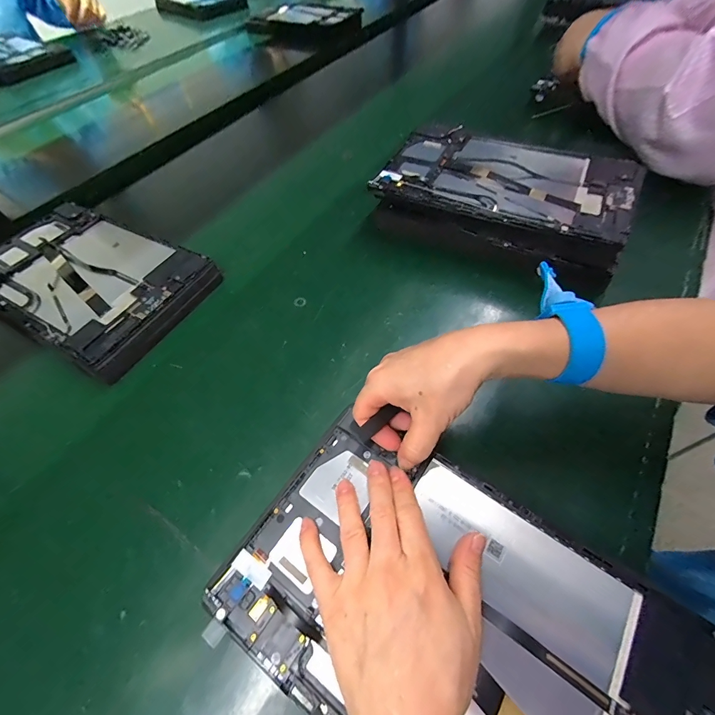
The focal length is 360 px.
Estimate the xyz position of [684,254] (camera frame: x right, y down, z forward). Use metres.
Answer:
(0.345, -0.109, 0.375)

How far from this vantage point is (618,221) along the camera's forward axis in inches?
12.54

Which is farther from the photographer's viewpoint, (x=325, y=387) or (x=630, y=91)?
(x=630, y=91)

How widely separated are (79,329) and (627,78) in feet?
2.055

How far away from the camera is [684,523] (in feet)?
1.445

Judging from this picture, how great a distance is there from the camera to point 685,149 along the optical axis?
0.366 metres

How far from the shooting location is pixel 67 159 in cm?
107.2

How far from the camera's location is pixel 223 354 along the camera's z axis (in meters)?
0.329

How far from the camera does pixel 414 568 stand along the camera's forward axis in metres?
0.180

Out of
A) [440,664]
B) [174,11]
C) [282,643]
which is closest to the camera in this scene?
[440,664]

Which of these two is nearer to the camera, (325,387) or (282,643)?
(282,643)

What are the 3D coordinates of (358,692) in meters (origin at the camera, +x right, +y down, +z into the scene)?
(0.000, 0.149, 0.158)

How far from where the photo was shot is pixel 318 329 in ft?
1.101

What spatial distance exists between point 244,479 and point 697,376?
0.288 metres

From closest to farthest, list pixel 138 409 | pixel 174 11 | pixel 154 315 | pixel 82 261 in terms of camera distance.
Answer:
pixel 138 409
pixel 154 315
pixel 82 261
pixel 174 11

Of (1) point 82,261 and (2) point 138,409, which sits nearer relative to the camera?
(2) point 138,409

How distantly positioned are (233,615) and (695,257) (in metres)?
0.519

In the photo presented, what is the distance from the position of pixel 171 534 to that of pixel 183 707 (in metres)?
0.090

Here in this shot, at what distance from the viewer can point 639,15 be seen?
0.415m

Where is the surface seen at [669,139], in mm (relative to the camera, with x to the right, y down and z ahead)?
(322, -225, 367)

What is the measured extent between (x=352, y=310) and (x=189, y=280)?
0.545 ft

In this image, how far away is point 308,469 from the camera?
23.9 cm

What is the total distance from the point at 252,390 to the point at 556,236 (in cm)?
30.0
